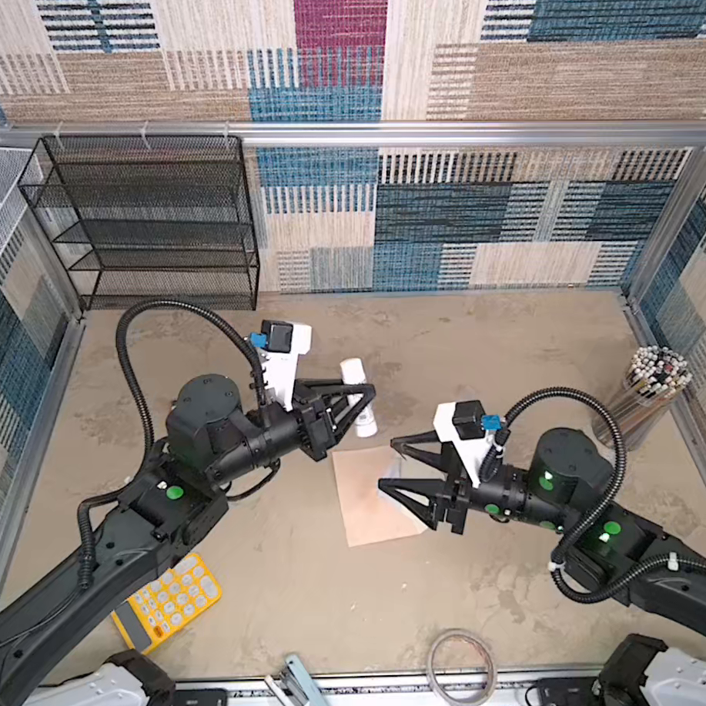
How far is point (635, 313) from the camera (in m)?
1.25
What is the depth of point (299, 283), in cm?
124.5
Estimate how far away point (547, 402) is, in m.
0.58
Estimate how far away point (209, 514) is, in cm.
55.2
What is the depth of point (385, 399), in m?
1.07
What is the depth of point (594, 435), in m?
1.01
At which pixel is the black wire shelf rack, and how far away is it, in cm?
(138, 218), 111.7 cm
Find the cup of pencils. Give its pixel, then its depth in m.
(656, 376), 0.863 m
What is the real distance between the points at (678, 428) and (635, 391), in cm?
22.0
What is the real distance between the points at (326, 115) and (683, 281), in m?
0.73
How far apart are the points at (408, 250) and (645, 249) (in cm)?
47.8
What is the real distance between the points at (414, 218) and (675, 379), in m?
0.53
